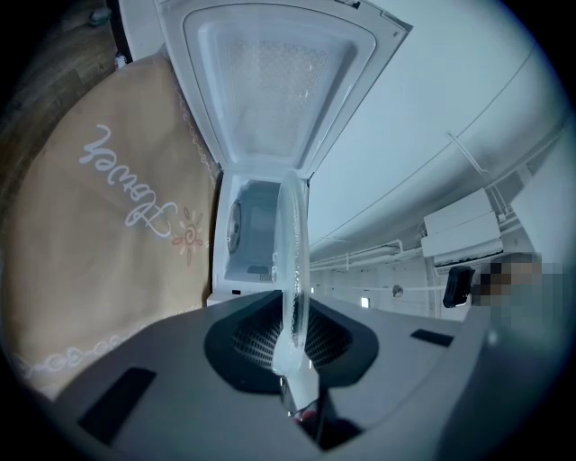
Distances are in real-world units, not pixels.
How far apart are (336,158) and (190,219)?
99.6cm

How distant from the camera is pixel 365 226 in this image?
209.5cm

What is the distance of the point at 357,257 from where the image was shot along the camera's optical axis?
8.548 feet

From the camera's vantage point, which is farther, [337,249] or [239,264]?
[337,249]

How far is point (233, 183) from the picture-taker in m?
0.343

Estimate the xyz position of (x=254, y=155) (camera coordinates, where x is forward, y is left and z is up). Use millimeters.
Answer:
(279, 76, 163)

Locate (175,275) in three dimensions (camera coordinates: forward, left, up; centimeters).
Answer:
(18.3, 19.0, -7.9)

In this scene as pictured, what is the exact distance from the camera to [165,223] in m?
0.158

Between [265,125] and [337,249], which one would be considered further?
[337,249]

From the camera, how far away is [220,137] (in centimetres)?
20.9

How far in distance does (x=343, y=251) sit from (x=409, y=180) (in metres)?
3.266

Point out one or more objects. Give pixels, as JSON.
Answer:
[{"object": "tan placemat", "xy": [108, 208]}]

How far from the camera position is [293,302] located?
93mm

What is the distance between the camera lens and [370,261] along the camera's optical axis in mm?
2227

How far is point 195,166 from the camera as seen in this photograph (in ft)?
0.718

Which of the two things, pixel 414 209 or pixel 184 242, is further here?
pixel 414 209

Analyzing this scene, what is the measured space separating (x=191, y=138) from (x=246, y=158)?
0.422ft

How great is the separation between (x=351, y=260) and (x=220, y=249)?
3038mm
